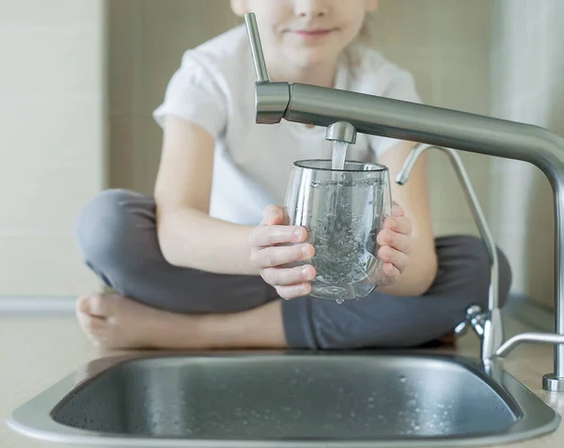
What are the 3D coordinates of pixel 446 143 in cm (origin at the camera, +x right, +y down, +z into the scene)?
(15, -7, 69)

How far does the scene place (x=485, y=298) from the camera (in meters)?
1.14

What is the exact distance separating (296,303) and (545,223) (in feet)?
1.66

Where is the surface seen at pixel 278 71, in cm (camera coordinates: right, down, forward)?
(-1, -26, 127)

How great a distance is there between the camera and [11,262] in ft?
5.24

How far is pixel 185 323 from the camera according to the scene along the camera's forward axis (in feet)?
3.71

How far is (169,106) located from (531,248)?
0.74 m

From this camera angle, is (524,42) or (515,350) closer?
(515,350)

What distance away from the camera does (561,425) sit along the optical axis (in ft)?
2.25

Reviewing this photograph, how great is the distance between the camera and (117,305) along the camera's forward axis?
1.13m

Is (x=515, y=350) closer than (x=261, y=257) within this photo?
No

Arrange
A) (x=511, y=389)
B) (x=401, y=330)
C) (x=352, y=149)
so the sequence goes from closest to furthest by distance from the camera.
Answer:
(x=511, y=389)
(x=401, y=330)
(x=352, y=149)

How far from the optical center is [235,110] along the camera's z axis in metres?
1.27

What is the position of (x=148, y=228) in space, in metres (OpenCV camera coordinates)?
(-0.20, 0.01, 1.13)

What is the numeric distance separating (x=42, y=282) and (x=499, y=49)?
3.68 feet

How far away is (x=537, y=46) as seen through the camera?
1414 millimetres

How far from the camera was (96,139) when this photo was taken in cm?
159

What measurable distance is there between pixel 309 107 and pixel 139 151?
1094 millimetres

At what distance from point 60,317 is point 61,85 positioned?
1.59 ft

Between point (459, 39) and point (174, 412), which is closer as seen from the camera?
point (174, 412)

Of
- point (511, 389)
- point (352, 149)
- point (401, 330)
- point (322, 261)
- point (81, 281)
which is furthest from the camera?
point (81, 281)

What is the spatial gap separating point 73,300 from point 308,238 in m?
1.04

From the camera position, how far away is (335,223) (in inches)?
24.9
